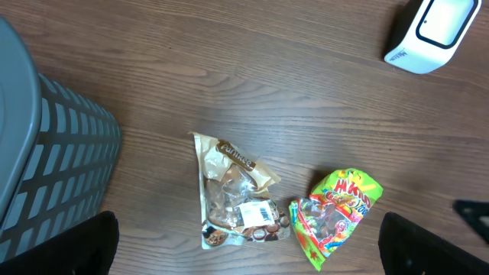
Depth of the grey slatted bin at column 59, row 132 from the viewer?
21 cm
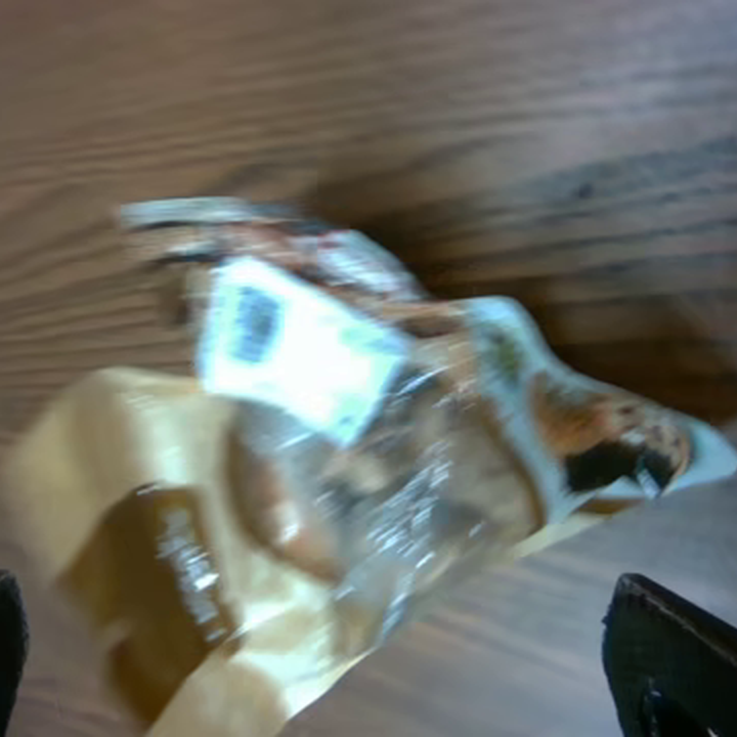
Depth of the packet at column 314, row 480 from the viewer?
19 cm
